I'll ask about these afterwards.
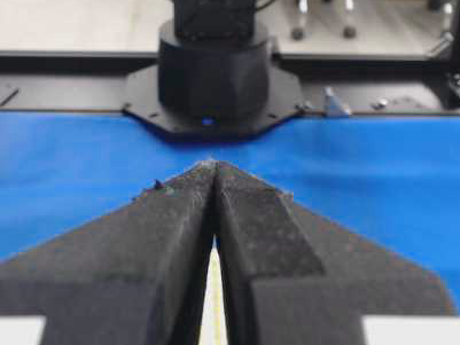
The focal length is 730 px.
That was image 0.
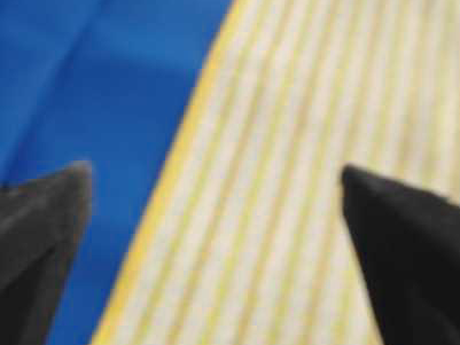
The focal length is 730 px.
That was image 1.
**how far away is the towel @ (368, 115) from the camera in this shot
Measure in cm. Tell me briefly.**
Around 38 cm.

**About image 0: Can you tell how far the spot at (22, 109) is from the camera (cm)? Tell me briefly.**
About 74 cm from the camera.

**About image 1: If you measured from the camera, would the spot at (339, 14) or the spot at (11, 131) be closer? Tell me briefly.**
The spot at (11, 131).

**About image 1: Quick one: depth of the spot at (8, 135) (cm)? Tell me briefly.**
36 cm from the camera.

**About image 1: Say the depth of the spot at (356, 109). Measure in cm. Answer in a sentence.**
I'd estimate 39 cm.

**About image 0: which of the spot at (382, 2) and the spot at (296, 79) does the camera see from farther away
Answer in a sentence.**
That's the spot at (382, 2).

